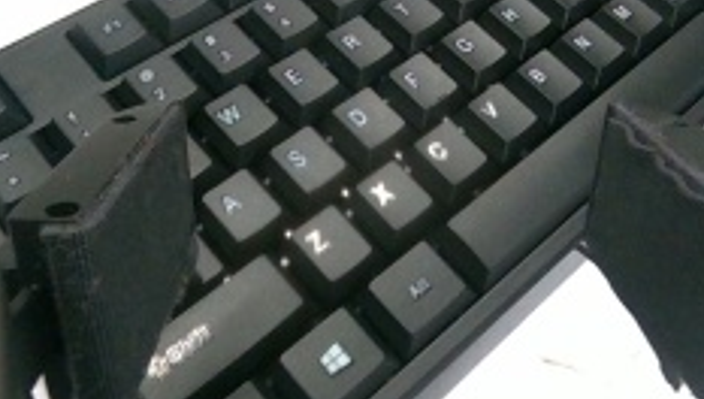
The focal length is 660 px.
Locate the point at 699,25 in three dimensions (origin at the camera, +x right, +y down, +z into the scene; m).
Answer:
(0.100, -0.050, 0.188)

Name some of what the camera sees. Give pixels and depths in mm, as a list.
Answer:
- keyboard [418,104]: 162 mm

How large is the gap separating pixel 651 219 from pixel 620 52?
10.1cm

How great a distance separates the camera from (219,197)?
0.143 metres

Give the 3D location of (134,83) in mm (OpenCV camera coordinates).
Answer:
(-52, -28, 156)

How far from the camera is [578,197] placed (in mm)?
158

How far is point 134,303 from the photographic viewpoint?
0.088 meters

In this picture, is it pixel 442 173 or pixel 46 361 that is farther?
pixel 442 173

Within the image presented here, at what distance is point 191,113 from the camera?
0.157 metres

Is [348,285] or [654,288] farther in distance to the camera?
[348,285]

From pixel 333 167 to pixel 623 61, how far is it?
0.294ft

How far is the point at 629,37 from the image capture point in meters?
0.182

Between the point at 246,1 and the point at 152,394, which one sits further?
the point at 246,1

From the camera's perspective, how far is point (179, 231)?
10.8 cm

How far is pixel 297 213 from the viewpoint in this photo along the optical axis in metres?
0.149

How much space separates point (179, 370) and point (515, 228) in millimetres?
79

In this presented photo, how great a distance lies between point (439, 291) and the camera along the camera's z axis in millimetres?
140

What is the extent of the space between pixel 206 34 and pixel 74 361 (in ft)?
0.346
